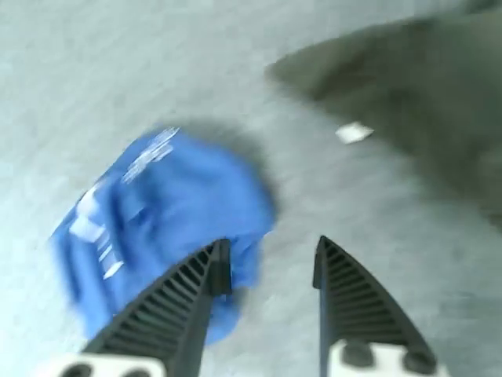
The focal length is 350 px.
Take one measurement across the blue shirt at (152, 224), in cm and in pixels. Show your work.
Real span: about 17.5 cm
Endpoints: (57, 256), (264, 189)
Apparent span = sqrt((264 - 57)^2 + (256 - 189)^2) = 218 px
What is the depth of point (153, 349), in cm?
8.0
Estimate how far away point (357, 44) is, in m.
0.269
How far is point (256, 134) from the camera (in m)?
0.286
